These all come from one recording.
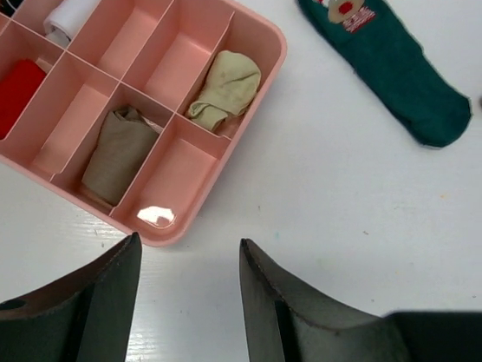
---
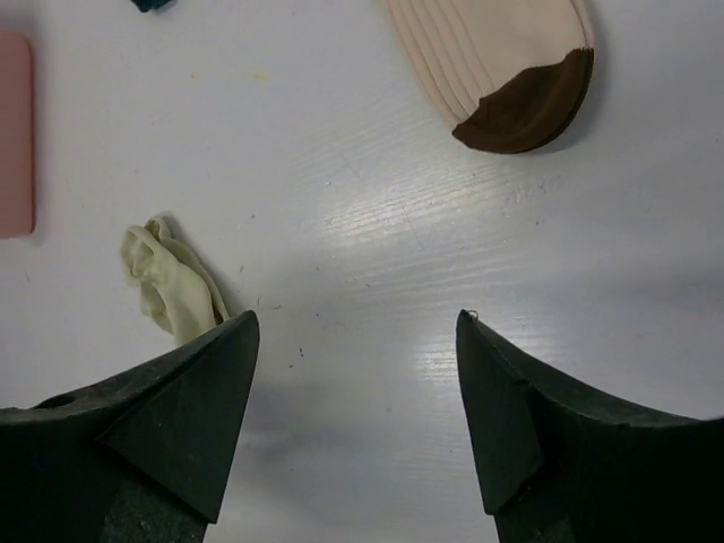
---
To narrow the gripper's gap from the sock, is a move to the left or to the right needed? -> right
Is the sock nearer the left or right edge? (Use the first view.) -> right
